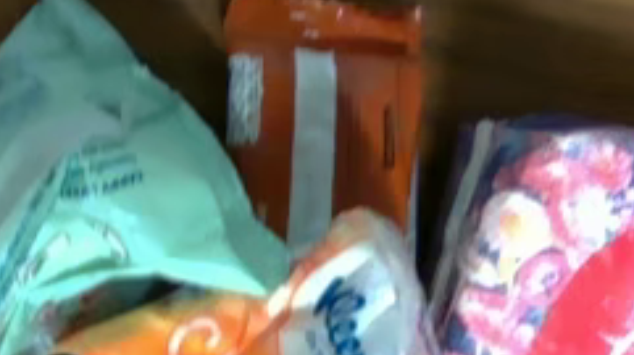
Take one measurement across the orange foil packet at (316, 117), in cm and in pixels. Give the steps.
Real size ≈ 4.4 cm
Edges: (230, 117), (419, 117)
Size in pixels = 419 − 230 = 189 px
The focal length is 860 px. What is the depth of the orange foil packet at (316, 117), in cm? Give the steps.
Distance from the camera = focal length × real size / size in pixels = 860 × 4.4 / 189 = 20.0 cm
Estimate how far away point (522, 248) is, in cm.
17.4
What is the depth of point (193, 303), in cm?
15.9
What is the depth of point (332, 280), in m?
0.150
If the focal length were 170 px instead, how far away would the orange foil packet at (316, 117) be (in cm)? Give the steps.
Distance from the camera = focal length × real size / size in pixels = 170 × 4.4 / 189 = 4.0 cm
